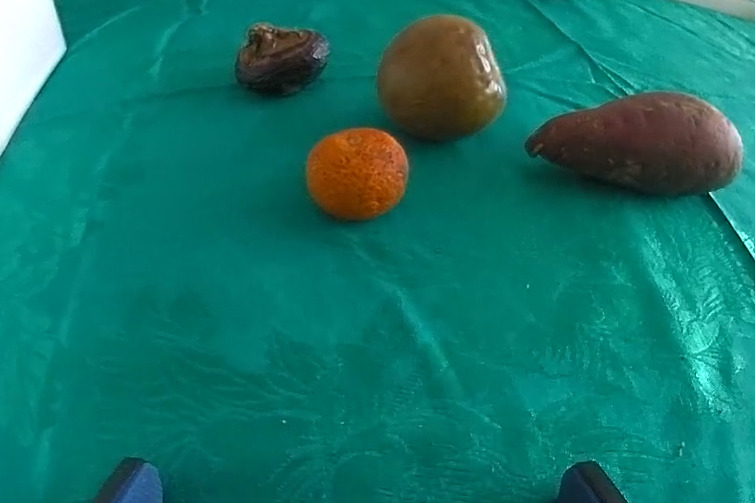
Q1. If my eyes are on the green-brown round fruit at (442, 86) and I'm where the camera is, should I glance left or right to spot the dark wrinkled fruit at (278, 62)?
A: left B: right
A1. A

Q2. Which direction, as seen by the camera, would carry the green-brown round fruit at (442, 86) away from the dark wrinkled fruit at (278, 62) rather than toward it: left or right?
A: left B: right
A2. B

